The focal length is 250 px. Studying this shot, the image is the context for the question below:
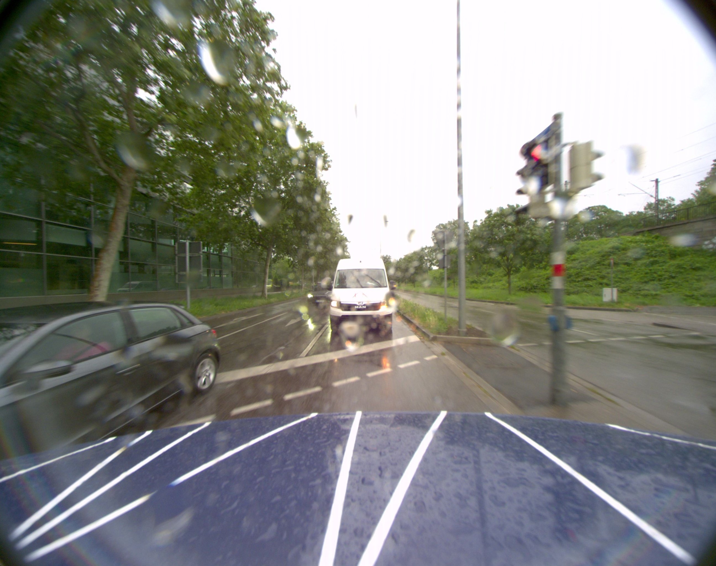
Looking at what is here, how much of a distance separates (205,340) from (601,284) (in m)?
27.8

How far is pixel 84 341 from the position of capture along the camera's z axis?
7.65 ft

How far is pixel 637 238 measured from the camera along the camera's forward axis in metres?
23.7

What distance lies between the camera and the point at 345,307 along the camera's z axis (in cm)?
742

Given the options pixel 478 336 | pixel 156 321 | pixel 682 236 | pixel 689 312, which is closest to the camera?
pixel 156 321

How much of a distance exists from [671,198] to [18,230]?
113051 mm

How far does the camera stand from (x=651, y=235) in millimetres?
23434

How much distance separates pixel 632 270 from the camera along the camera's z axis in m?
20.3

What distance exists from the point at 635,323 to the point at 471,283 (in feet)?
103

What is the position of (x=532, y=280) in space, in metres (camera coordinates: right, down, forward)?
(19.57, -0.62, 28.46)

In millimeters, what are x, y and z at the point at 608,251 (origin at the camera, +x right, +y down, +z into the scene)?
(23116, -3139, 23292)

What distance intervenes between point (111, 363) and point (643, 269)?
30.2 metres

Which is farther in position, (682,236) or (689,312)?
(682,236)

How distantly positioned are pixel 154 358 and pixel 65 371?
0.67m

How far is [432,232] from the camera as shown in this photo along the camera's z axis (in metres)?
57.0

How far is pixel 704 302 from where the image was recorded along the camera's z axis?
14.8 metres

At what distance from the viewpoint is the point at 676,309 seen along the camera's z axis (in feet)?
47.6

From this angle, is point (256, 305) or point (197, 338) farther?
point (256, 305)

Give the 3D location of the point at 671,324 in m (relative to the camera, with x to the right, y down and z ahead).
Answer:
(12.65, 1.57, 10.20)

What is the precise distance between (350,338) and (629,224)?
73.6 meters

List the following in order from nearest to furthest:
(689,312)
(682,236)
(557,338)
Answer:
(557,338) → (689,312) → (682,236)

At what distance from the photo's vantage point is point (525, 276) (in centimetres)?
3029
